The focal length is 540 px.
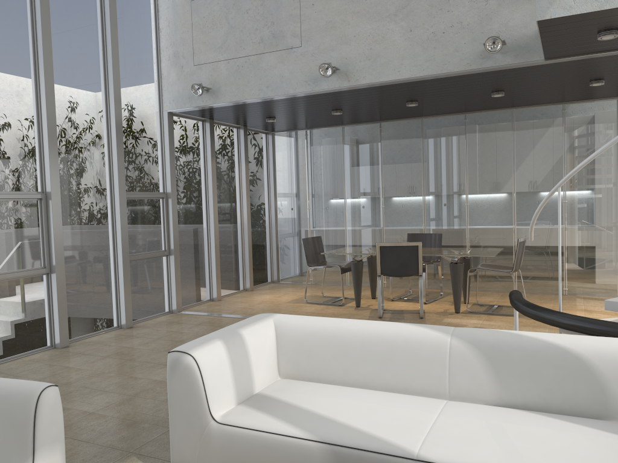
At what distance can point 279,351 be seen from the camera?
3.25m

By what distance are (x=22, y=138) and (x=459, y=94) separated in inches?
193

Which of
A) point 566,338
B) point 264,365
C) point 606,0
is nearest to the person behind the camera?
point 566,338

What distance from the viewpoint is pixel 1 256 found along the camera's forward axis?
510 centimetres

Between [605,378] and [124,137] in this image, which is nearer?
[605,378]

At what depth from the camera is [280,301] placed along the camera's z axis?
784 cm

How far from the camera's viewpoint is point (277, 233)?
9.65m

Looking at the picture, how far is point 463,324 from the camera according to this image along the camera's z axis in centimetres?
604

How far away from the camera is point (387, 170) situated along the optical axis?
8.60 m

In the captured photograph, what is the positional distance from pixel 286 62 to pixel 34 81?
268cm

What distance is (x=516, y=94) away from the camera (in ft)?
22.0

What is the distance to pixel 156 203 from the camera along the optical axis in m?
7.01

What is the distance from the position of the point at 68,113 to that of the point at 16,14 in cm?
104

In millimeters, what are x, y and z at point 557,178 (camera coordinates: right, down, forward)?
(3498, -751, 7520)

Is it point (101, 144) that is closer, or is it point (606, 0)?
point (606, 0)

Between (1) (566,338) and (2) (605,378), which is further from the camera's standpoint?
(1) (566,338)

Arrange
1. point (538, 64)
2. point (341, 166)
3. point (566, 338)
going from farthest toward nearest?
point (341, 166), point (538, 64), point (566, 338)

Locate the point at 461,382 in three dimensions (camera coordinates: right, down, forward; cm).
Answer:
(79, 78, 276)

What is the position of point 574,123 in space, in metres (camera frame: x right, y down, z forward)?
(3.66, -1.49, 7.39)

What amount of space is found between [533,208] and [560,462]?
619 centimetres

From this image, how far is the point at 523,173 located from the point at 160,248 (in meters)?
5.22

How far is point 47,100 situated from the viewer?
214 inches

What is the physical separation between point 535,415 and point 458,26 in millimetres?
4095
